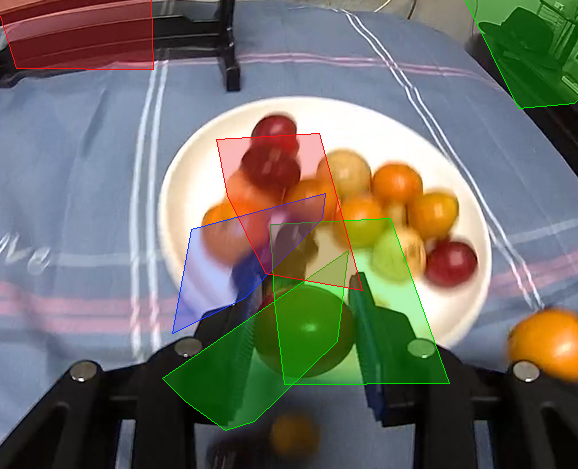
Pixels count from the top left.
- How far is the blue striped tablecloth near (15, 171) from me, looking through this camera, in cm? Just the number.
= 25.4
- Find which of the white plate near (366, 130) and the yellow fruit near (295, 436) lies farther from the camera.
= white plate
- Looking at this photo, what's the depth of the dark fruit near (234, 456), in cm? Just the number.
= 17.6
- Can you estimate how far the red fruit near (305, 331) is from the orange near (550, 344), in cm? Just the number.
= 9.7
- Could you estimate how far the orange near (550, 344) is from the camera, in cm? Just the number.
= 10.6
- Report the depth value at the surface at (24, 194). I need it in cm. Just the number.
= 24.4
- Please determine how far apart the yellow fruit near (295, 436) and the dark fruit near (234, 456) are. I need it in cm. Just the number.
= 3.9
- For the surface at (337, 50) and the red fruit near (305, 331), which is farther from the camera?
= surface at (337, 50)
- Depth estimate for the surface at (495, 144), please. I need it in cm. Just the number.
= 37.1
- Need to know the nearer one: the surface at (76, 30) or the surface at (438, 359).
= surface at (438, 359)
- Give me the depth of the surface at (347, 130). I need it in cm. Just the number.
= 32.5
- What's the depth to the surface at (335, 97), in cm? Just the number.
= 37.6
